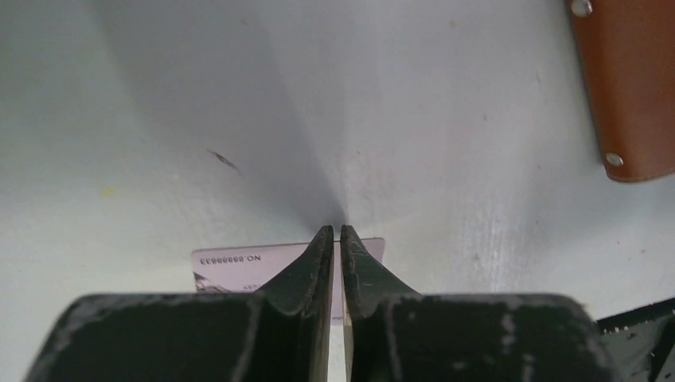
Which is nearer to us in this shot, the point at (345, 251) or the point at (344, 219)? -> The point at (345, 251)
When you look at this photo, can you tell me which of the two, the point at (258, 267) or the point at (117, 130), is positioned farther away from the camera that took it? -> The point at (258, 267)
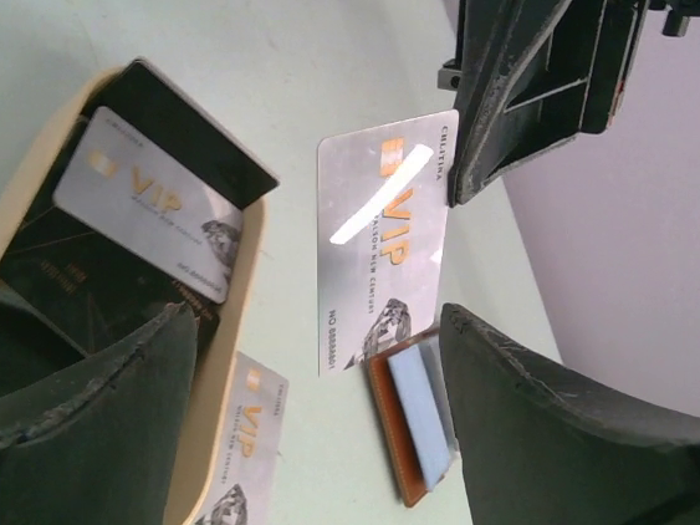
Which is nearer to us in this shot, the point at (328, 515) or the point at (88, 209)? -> The point at (88, 209)
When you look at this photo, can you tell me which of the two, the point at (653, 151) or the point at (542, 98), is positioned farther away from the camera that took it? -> The point at (653, 151)
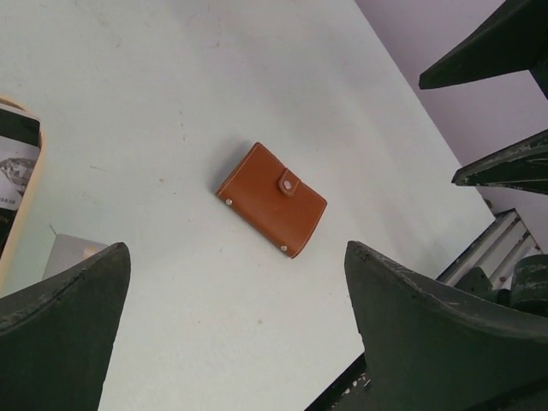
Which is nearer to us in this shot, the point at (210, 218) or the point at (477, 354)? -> The point at (477, 354)
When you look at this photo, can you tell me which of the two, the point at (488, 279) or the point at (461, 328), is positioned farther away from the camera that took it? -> The point at (488, 279)
